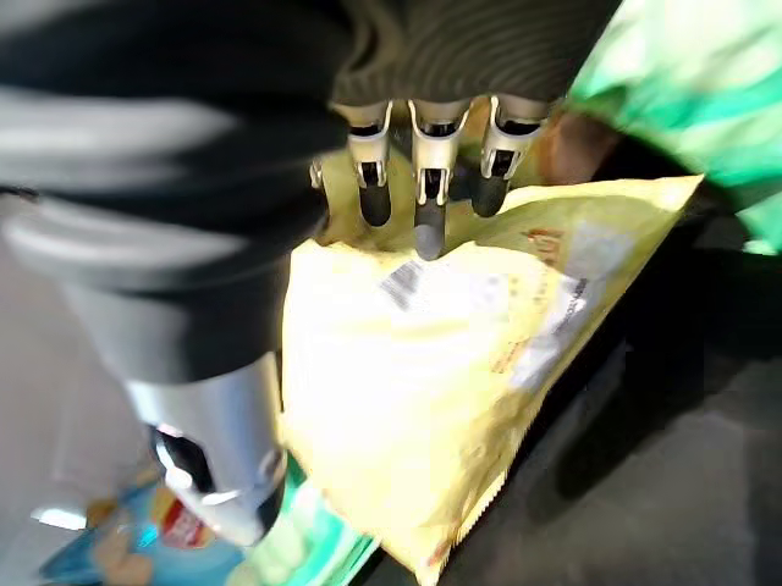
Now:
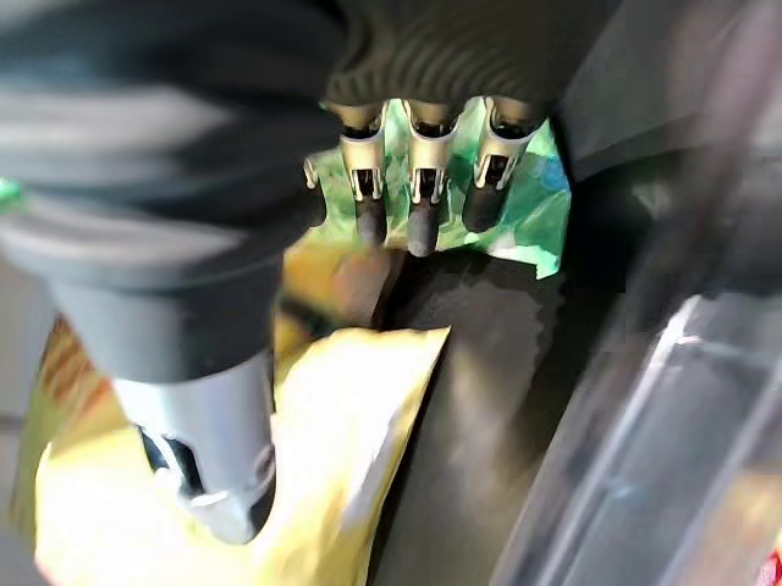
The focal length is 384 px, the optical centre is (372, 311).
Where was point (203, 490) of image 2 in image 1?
on the gripper
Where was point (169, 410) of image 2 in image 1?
on the gripper
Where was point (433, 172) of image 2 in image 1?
on the gripper
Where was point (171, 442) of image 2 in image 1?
on the gripper
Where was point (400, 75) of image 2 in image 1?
on the gripper
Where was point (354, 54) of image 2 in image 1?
on the gripper
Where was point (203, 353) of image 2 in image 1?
on the gripper
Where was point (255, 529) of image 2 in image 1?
on the gripper
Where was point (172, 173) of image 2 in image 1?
on the gripper
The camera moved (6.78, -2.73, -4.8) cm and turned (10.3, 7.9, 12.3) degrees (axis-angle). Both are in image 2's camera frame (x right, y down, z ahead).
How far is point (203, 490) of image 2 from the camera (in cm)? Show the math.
Match in image 1: it moves with the camera, so can't triangulate
Depth ≈ 7.4 cm
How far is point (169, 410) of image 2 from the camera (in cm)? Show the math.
Match in image 1: it moves with the camera, so can't triangulate
Depth ≈ 6.2 cm
